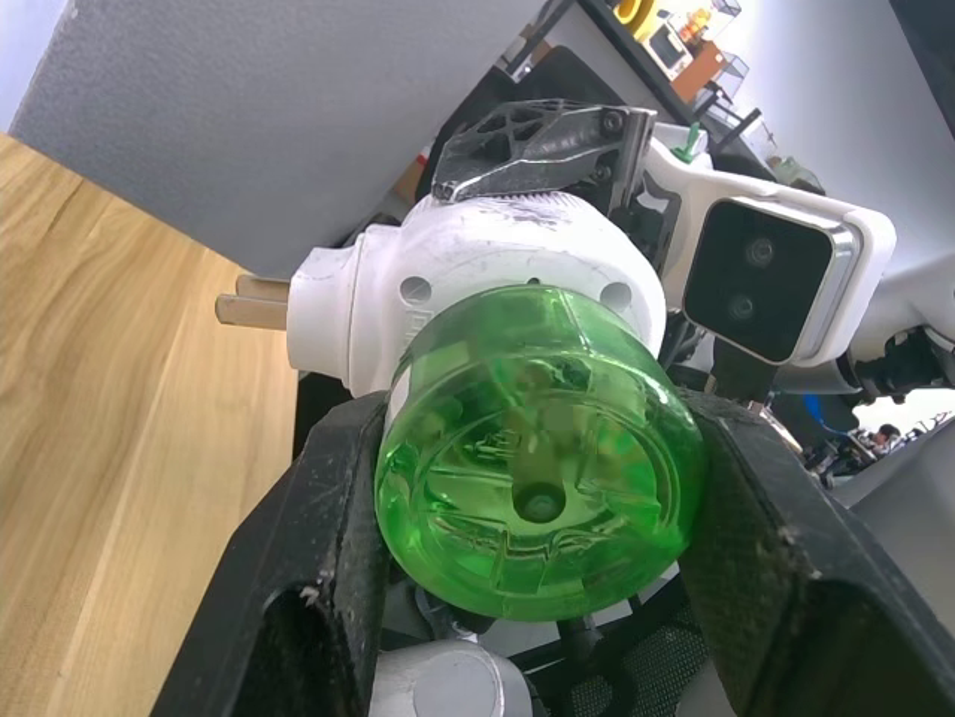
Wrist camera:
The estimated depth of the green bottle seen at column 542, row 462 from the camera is 2.9 inches.
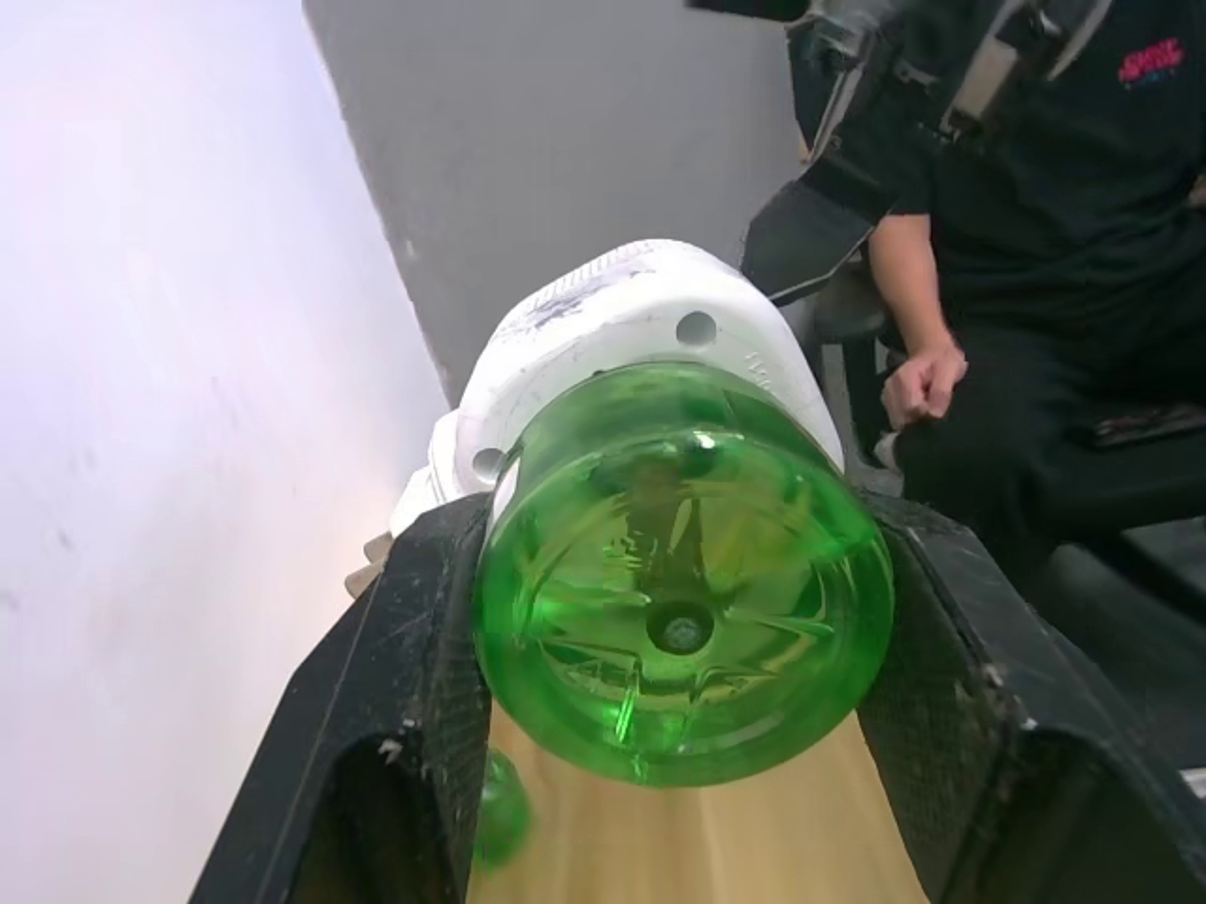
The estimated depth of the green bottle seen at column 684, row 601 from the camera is 3.0 inches.
